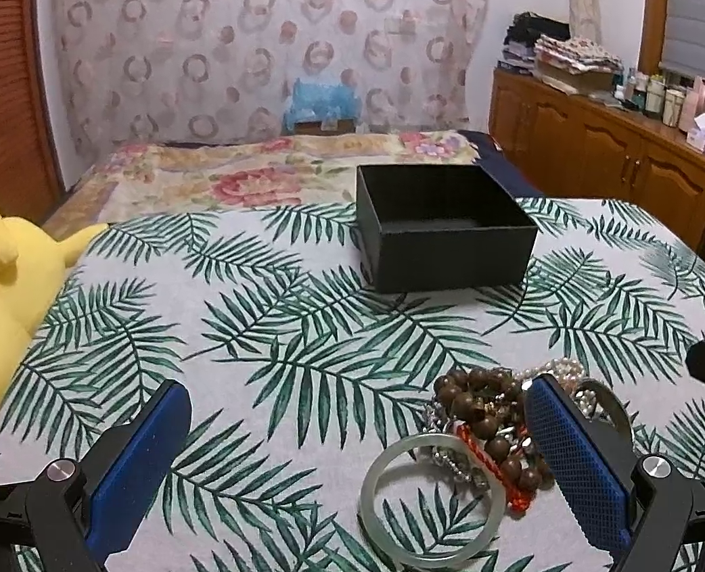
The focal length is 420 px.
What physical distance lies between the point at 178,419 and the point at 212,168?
4.337 feet

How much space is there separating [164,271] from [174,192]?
0.926 metres

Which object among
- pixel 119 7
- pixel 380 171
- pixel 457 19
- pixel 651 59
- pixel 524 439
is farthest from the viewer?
pixel 457 19

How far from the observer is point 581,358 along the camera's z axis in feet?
0.877

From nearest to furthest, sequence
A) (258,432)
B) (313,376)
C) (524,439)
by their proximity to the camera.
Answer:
1. (524,439)
2. (258,432)
3. (313,376)

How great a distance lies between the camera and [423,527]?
0.181 meters

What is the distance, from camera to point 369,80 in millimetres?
2006

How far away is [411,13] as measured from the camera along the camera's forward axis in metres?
1.805

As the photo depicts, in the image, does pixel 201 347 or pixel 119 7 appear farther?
pixel 119 7

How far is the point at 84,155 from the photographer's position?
1897mm

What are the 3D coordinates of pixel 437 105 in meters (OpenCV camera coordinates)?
(0.467, -0.988, 2.105)

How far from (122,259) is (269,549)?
29.8 cm

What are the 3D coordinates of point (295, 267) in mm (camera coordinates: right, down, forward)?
(-48, -16, 351)

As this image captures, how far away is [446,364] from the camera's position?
0.268 metres

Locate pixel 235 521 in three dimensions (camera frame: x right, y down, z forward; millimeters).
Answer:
(-59, 119, 179)

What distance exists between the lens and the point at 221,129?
2005mm

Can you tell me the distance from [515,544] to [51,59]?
2.529 m

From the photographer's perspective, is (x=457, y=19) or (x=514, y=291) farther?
(x=457, y=19)

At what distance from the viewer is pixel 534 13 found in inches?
71.75

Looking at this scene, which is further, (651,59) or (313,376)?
(651,59)

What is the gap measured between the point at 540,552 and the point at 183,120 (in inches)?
88.61

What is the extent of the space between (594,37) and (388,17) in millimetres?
1108

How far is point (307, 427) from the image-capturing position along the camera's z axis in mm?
229
